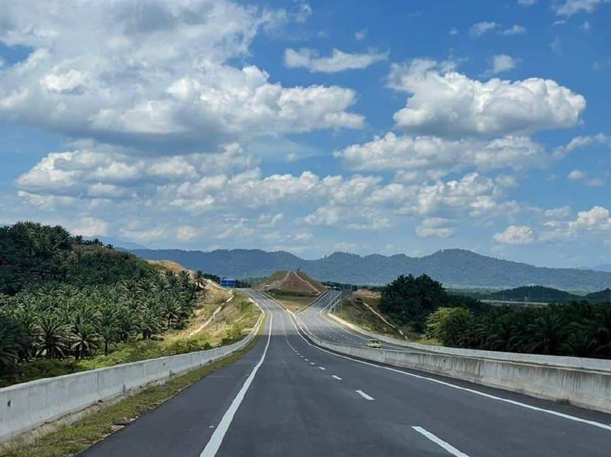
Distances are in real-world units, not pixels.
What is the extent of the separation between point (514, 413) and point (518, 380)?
21.2ft

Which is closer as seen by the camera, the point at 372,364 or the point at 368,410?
the point at 368,410

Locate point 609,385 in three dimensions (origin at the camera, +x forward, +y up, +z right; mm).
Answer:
(14969, -3445, 6688)

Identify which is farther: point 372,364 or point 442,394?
point 372,364

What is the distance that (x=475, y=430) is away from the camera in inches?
478

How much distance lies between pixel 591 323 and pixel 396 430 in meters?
46.8

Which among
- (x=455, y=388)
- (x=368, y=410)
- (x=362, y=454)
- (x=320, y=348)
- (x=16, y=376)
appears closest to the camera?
(x=362, y=454)

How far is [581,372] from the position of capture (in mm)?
16485

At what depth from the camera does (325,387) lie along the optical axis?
22429 mm

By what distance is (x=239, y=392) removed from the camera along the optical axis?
20.6 metres

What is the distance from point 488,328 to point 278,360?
38.4m

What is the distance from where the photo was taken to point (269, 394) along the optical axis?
1998 centimetres

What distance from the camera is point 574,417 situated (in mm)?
13870

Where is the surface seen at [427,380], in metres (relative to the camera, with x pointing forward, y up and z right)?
(25.73, -5.77, 4.59)

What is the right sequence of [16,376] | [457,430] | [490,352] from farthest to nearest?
[16,376] → [490,352] → [457,430]

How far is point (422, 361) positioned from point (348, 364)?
21.5 ft

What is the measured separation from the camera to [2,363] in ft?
212

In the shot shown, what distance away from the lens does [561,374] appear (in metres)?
17.5

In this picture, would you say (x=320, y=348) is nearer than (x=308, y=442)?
No

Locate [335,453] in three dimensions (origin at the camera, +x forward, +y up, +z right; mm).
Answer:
(9747, -3234, 437)

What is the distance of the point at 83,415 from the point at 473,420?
782 cm

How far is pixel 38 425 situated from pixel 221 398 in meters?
7.95

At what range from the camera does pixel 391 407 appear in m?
16.0
